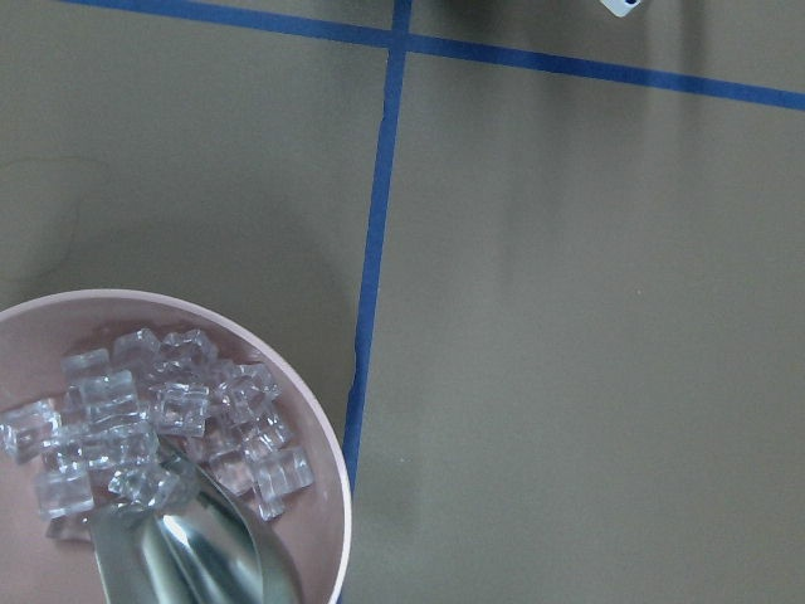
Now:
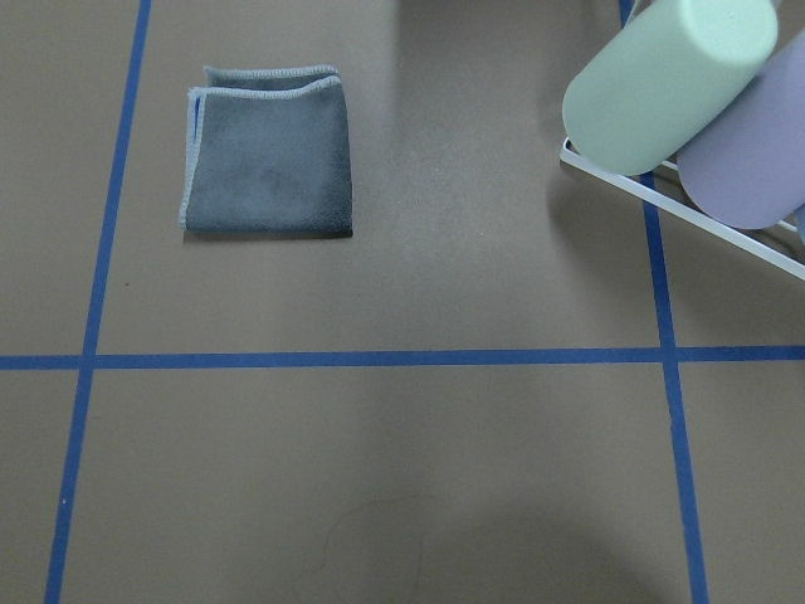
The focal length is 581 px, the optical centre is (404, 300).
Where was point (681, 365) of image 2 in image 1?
[409, 55]
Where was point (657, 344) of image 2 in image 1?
[388, 26]
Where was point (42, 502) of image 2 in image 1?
out of view
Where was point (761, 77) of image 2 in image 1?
out of view
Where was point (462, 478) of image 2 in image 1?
[137, 145]
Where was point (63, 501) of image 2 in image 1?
out of view
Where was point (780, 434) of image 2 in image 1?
[495, 146]
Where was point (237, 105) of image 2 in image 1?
out of view
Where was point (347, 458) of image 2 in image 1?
[4, 106]
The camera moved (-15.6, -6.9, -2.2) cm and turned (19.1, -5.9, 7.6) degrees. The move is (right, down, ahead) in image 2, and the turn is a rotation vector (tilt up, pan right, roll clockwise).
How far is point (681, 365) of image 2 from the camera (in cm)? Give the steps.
Same point in image 1: (409, 55)
Lens distortion: small
Corrected for the turn = (409, 55) rotated by (-19.1, 5.9, -7.6) degrees = (449, 258)
Disparity in x = 449 - 681 = -232 px
Pixels from centre = 449 - 404 = 45 px
Depth = (focal length * move right - pixels from centre * move ahead) / disparity = (581 * (-15.6) - 45 * (-2.2)) / (-232) = (-9063.6 - (-99)) / (-232) = -8964.6 / (-232) = 38.6 cm
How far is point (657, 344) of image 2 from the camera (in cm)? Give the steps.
Same point in image 1: (388, 26)
Lens distortion: small
Corrected for the turn = (388, 26) rotated by (-19.1, 5.9, -7.6) degrees = (426, 237)
Disparity in x = 426 - 657 = -231 px
Pixels from centre = 426 - 404 = 22 px
Depth = (focal length * move right - pixels from centre * move ahead) / disparity = (581 * (-15.6) - 22 * (-2.2)) / (-231) = (-9063.6 - (-48.4)) / (-231) = -9015.2 / (-231) = 39.0 cm
